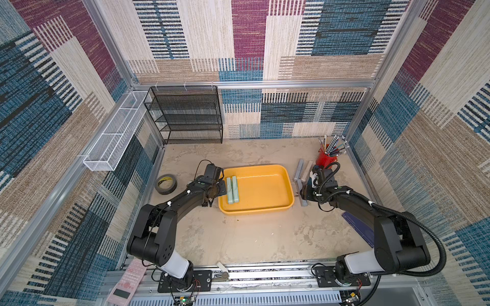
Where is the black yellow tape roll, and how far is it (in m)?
(165, 185), 1.031 m
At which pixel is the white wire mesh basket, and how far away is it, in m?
(107, 152), 0.721 m
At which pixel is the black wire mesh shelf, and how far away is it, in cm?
(181, 114), 111.0 cm
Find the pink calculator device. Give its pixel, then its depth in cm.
(126, 286), 73.0 cm
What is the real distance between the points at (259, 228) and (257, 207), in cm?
9.5
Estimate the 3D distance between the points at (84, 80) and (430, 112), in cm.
123.1
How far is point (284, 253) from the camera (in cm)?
81.6
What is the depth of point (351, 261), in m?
0.641
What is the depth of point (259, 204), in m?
0.952
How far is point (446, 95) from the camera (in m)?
0.634
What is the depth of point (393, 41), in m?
0.825
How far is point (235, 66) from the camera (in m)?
0.906
